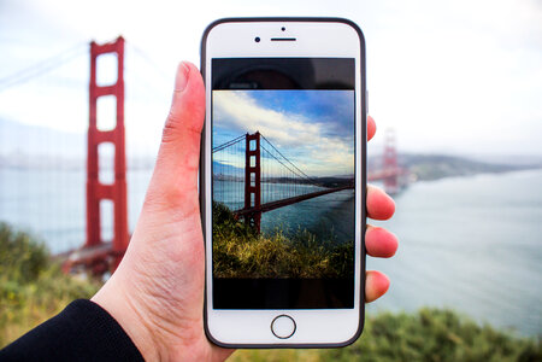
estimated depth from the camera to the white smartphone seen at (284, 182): 6.7 inches
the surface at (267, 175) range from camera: 6.6 inches
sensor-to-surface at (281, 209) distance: 6.8 inches
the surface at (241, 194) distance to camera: 6.7 inches
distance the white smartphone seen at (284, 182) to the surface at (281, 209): 0.4 inches
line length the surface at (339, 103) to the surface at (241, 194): 2.2 inches
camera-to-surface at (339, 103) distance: 6.8 inches
